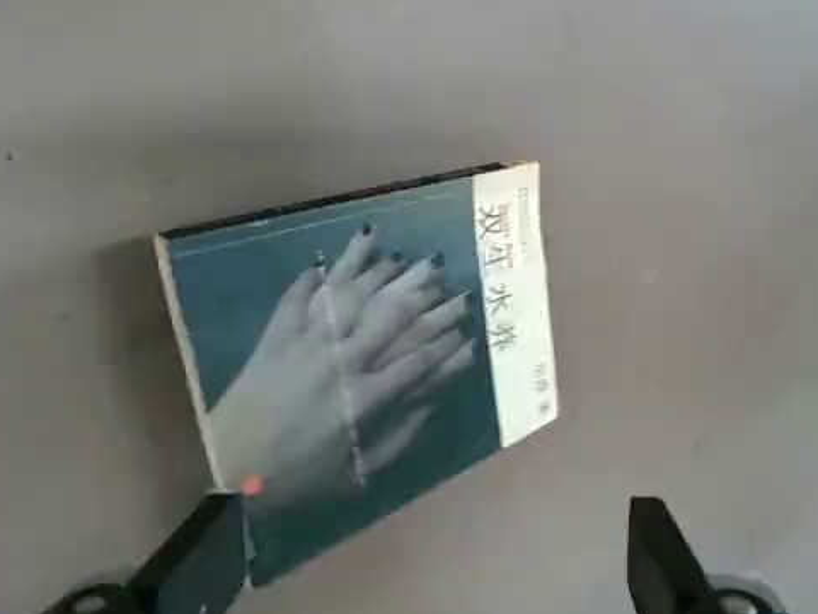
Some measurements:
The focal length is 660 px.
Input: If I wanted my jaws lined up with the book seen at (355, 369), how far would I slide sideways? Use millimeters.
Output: 53 left
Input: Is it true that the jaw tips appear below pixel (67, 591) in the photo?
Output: no
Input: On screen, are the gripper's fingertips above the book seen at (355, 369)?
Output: no
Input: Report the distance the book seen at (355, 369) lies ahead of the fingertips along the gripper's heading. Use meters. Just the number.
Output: 0.164
